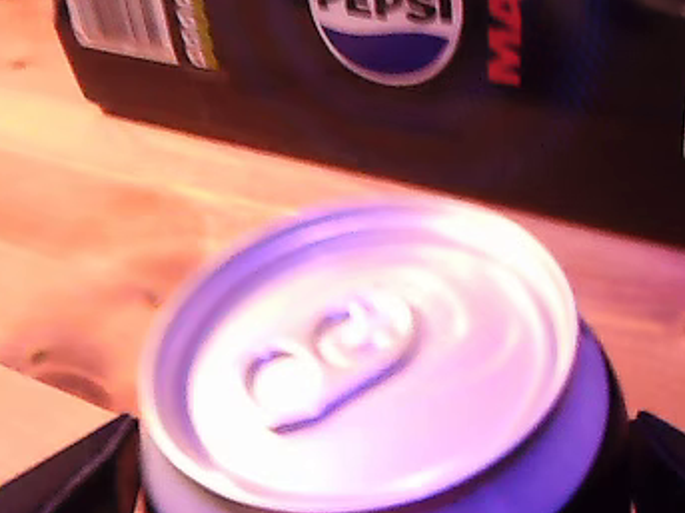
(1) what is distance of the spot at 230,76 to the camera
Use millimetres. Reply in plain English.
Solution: The estimated depth of the spot at 230,76 from the camera is 351 millimeters.
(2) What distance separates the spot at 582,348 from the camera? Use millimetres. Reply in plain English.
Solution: The camera is separated from the spot at 582,348 by 104 millimeters.
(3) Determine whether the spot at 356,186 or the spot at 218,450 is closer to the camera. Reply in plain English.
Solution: The nearer to the camera, of the spot at 356,186 and the spot at 218,450, is the spot at 218,450.
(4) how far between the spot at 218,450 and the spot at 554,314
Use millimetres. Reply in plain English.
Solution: In the real scene, the spot at 218,450 and the spot at 554,314 are separated by 42 millimeters, point to point.
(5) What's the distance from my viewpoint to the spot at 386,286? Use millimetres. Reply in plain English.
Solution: Measured from the camera, the spot at 386,286 is 115 millimeters away.
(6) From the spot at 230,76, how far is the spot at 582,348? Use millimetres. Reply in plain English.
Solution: Measured point to point, the spot at 230,76 and the spot at 582,348 are 269 millimeters apart.
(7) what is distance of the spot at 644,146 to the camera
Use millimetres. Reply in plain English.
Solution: The spot at 644,146 is at a depth of 263 millimeters.
